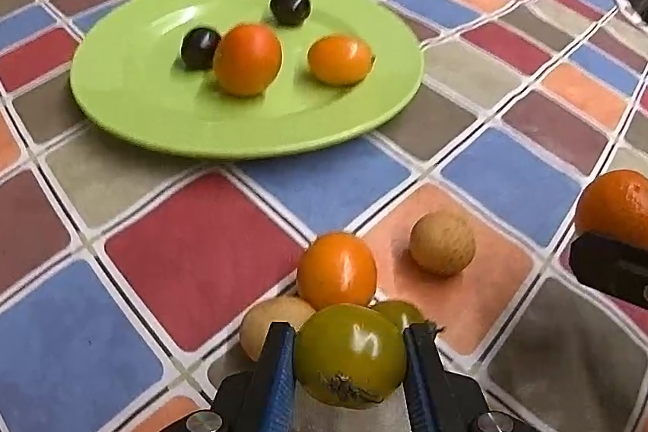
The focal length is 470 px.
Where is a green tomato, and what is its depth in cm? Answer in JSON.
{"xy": [351, 354], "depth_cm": 10.7}
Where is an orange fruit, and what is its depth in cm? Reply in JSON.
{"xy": [337, 268], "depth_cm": 16.4}
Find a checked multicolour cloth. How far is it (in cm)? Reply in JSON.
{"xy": [50, 363], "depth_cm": 14.6}
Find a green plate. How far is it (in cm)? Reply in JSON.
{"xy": [141, 97], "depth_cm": 23.6}
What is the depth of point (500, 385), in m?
0.168
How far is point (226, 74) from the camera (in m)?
0.231
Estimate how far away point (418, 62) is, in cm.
27.3
